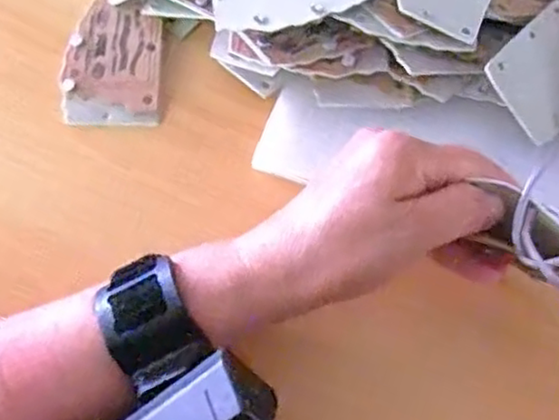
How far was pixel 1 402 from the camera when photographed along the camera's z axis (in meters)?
0.278

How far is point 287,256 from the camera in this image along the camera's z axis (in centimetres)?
28.2

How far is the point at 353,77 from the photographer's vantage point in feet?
1.206

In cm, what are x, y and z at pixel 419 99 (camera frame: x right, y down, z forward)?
(7.6, -6.0, 36.7)

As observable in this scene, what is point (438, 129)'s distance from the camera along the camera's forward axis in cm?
36.3

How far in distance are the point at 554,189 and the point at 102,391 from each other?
0.782 feet

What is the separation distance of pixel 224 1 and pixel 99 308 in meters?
0.171

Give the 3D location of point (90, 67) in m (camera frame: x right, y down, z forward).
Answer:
(-0.107, -0.081, 0.394)

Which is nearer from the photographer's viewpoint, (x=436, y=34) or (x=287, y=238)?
(x=287, y=238)

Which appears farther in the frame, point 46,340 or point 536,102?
point 536,102

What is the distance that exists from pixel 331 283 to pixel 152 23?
20.8 centimetres

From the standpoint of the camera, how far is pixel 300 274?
0.279 metres

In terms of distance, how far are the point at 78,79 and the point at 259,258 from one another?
0.176 metres

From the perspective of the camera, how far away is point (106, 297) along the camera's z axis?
28.7cm

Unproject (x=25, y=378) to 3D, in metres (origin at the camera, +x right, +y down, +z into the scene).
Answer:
(-0.101, 0.067, 0.280)

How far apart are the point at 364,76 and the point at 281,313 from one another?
14.8cm

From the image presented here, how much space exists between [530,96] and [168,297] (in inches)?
8.58

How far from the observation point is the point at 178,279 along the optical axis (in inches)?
11.25

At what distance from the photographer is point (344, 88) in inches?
14.63

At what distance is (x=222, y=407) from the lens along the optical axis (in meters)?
0.250

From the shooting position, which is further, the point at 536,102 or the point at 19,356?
the point at 536,102
